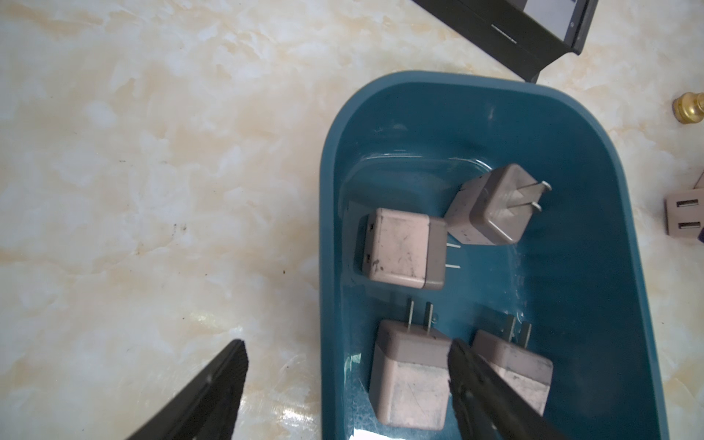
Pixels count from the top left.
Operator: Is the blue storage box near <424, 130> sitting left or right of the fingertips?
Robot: right
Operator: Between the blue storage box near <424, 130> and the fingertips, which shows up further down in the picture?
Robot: the fingertips
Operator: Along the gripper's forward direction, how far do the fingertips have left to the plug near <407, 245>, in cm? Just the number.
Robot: 5.8
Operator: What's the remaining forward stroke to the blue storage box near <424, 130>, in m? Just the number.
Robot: 0.101
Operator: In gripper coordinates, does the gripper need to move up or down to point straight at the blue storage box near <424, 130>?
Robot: up
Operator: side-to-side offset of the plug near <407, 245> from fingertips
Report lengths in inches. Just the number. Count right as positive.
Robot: 1.3
